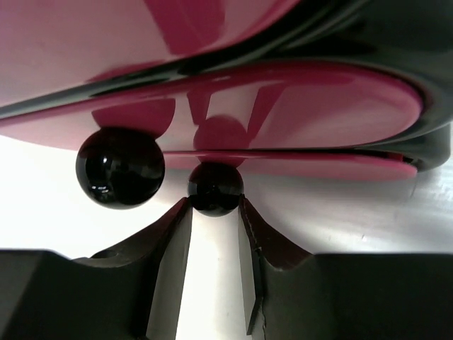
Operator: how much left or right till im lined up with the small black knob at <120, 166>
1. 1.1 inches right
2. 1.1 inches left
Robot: 2
